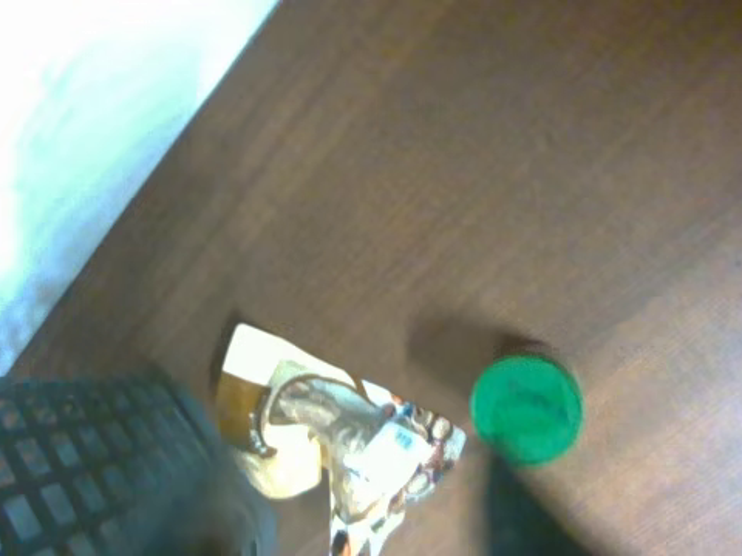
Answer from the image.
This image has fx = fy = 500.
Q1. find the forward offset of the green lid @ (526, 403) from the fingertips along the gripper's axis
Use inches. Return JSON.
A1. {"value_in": 6.8}

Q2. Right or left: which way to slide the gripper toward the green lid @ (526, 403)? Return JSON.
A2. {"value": "right"}

